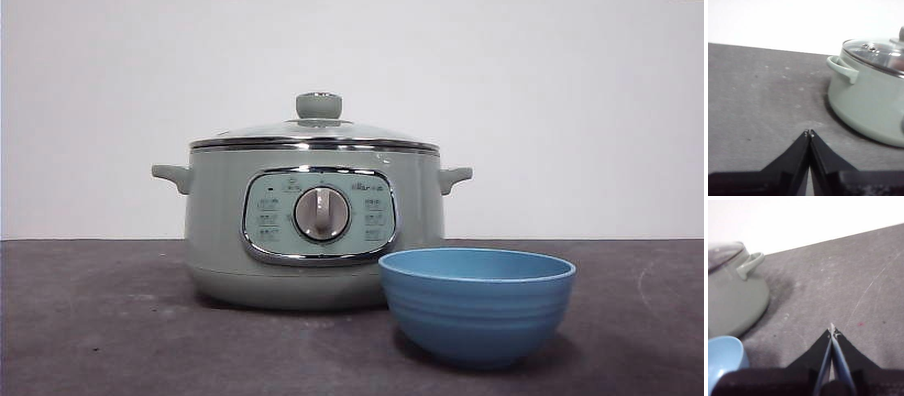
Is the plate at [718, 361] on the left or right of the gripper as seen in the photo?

left

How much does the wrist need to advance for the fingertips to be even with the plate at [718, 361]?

11.2cm

